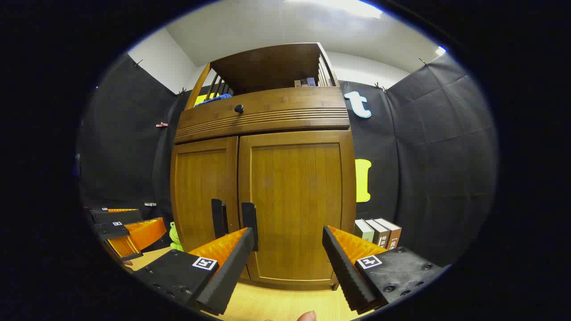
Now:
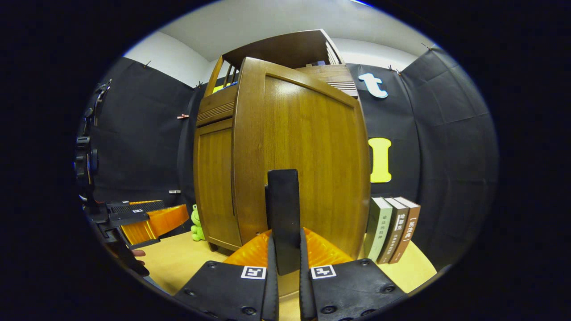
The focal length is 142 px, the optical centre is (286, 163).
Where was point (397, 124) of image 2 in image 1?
[378, 145]
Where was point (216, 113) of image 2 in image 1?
[195, 131]
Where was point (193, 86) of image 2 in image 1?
[176, 92]
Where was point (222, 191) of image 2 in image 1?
[202, 217]
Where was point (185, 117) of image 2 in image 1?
[164, 126]
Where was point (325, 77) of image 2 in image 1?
[318, 101]
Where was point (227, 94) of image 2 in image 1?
[210, 110]
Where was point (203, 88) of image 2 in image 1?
[185, 96]
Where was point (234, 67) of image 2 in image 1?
[220, 77]
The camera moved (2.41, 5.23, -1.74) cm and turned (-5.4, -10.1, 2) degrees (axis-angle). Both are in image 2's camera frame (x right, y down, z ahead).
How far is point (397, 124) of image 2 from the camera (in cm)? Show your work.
In image 1: (378, 145)
Lens distortion: too large to triangulate
Depth ≈ 68.9 cm
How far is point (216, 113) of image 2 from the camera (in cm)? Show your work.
In image 1: (195, 131)
Lens distortion: too large to triangulate
Depth ≈ 41.8 cm
